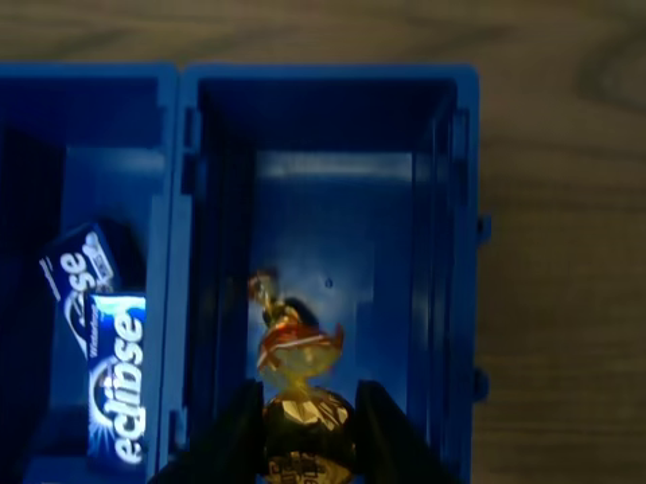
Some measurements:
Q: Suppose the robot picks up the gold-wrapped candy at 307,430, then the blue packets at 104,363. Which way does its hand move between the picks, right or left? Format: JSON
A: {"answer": "left"}
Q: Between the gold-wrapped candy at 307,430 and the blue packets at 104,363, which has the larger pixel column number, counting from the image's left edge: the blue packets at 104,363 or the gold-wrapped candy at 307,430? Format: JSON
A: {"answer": "the gold-wrapped candy"}
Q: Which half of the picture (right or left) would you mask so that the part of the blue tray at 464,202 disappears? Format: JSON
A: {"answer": "right"}
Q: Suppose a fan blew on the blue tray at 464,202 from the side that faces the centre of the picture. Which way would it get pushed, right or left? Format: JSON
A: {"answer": "right"}
